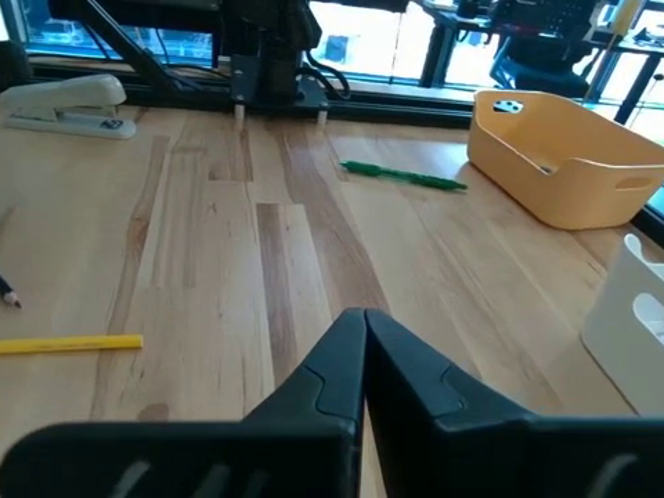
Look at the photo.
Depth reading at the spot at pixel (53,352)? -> 24.8 cm.
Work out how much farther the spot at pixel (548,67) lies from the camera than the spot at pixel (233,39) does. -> 190.2 cm.
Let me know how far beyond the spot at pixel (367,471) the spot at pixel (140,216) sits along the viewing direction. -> 14.2 cm.
